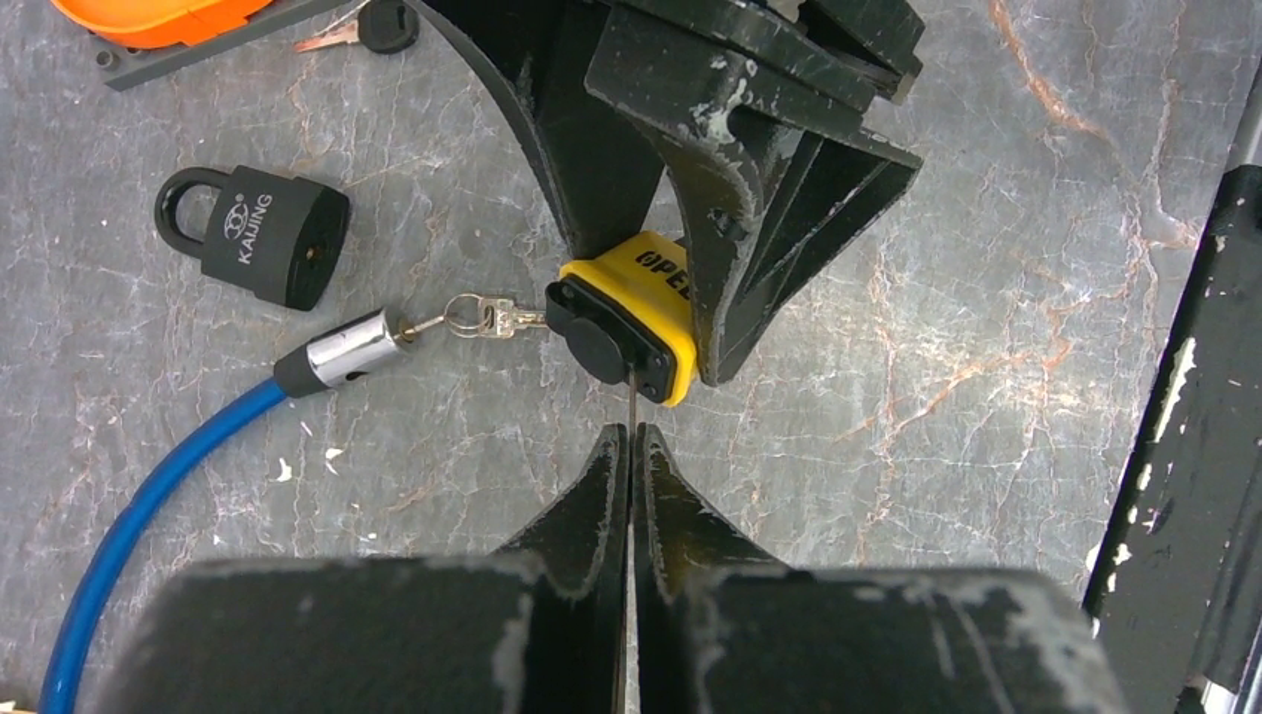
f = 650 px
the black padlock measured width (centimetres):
5.1
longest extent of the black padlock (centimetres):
9.1
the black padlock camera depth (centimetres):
27.5
